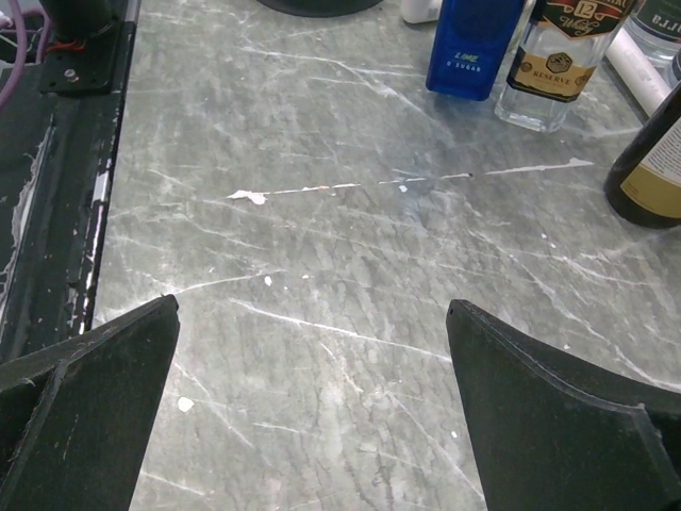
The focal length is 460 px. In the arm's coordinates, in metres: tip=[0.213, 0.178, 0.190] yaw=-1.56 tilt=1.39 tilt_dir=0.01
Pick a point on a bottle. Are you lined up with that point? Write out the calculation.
Bottle: at (574, 26)
Going straight down, the gripper lands at: (320, 418)
Error right in the picture: about 0.189 m
Error up in the picture: about 0.259 m
Picture right, in the arm's axes = (cos(yaw), sin(yaw)) = (cos(-1.56), sin(-1.56)) = (0.011, -1.000)
Picture up, in the arm's axes = (-sin(yaw), cos(yaw)) = (1.000, 0.011)
Move = error right * picture right + error up * picture up = 0.189 * (0.011, -1.000) + 0.259 * (1.000, 0.011) = (0.261, -0.186) m
Target = tip + move = (0.213, 0.178) + (0.261, -0.186) = (0.474, -0.008) m
Length of the move = sqrt(0.261^2 + (-0.186)^2) = 0.320 m
Lined up (within 0.02 m)? 0.320 >= 0.02, so no
